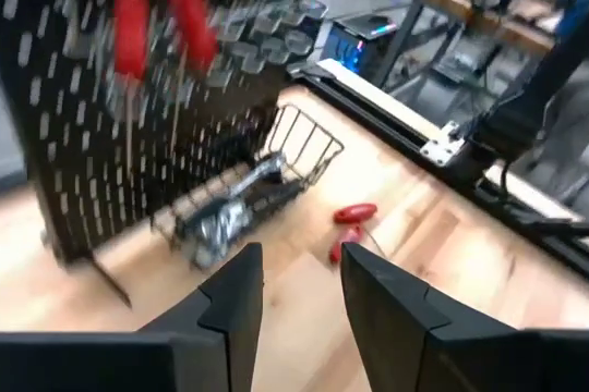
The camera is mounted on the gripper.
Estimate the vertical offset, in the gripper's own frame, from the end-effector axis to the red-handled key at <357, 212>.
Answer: 13.6 cm down
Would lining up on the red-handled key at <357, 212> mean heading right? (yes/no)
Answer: Yes
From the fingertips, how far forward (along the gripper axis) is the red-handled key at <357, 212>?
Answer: 37.2 cm
